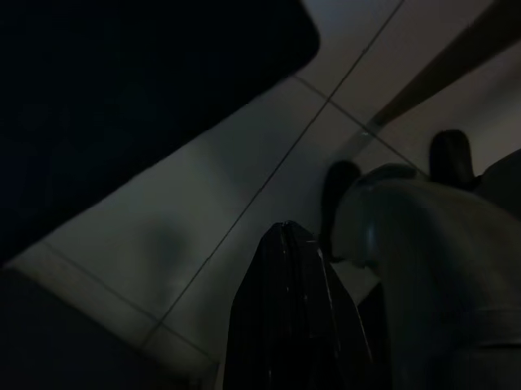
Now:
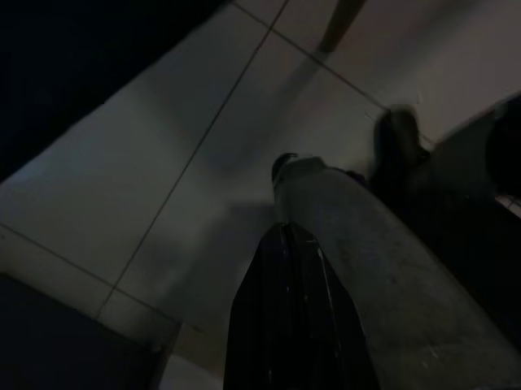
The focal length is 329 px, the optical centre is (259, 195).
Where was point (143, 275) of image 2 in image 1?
[187, 313]
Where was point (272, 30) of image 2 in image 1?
[329, 101]
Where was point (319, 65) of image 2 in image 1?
[372, 136]
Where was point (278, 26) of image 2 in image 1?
[335, 98]
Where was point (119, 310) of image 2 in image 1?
[162, 344]
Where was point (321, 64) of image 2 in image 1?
[375, 136]
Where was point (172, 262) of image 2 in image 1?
[215, 305]
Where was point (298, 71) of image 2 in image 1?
[351, 141]
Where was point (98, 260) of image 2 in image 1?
[148, 297]
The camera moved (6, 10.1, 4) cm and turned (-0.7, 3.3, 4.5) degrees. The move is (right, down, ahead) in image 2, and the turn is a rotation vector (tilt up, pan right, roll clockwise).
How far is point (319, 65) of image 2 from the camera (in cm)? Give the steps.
Same point in image 1: (372, 136)
Lens distortion: small
Corrected for the turn = (372, 136) rotated by (0.7, -3.3, -4.5) degrees = (346, 125)
Parallax in y = 125 − 65 = 60 px
Pixels from centre = 125 − 195 = -70 px
Depth = (focal length × move down − pixels from centre × move ahead) ÷ parallax = (329 × 10.1 − (-70) × 4) ÷ 60 = (3322.9 − (-280)) ÷ 60 = 3602.9 ÷ 60 = 60.0 cm
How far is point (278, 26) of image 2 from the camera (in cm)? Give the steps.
Same point in image 1: (335, 98)
Lens distortion: small
Corrected for the turn = (335, 98) rotated by (0.7, -3.3, -4.5) degrees = (308, 90)
Parallax in y = 90 − 26 = 64 px
Pixels from centre = 90 − 195 = -105 px
Depth = (focal length × move down − pixels from centre × move ahead) ÷ parallax = (329 × 10.1 − (-105) × 4) ÷ 64 = (3322.9 − (-420)) ÷ 64 = 3742.9 ÷ 64 = 58.5 cm
